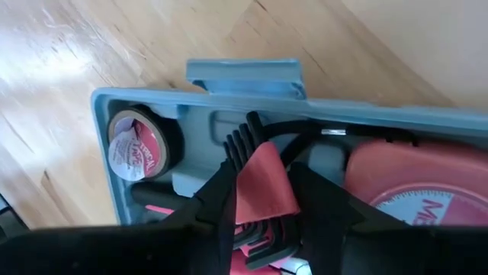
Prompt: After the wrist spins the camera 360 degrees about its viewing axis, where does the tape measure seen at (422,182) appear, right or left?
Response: right

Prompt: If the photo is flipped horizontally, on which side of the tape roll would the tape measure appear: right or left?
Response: left

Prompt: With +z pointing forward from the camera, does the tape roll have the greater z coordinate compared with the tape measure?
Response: yes

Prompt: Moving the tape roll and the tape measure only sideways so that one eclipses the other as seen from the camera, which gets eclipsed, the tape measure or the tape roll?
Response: the tape roll

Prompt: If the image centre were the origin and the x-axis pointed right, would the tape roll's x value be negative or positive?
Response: negative

